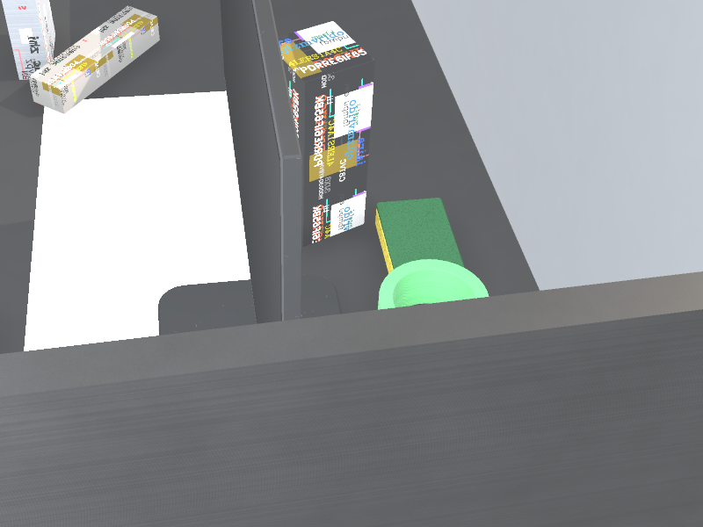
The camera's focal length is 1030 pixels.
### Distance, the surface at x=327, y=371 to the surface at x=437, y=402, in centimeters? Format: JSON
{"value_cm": 5}

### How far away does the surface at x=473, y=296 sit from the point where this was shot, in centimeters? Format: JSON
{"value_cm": 95}

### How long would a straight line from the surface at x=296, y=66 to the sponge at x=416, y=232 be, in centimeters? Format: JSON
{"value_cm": 21}

